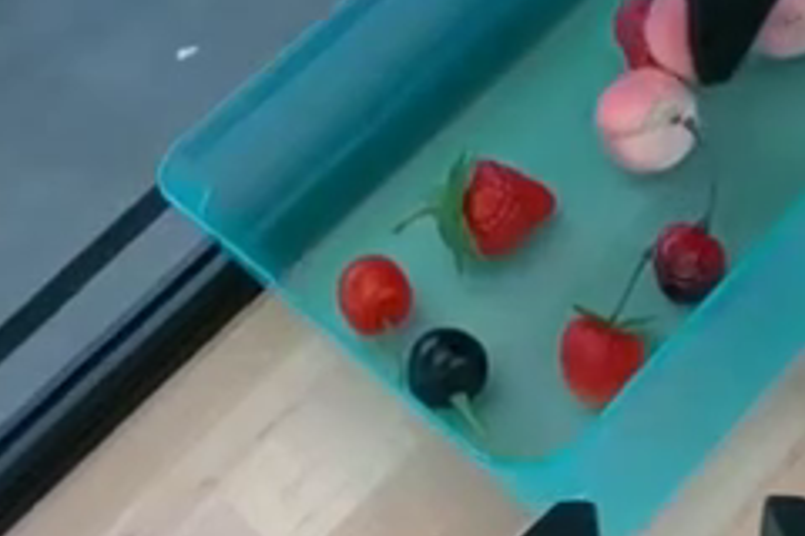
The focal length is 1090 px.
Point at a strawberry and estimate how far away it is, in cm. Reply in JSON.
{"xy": [494, 206], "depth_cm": 34.8}
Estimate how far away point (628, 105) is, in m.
0.351
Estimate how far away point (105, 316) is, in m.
1.673
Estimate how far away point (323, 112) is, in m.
0.373
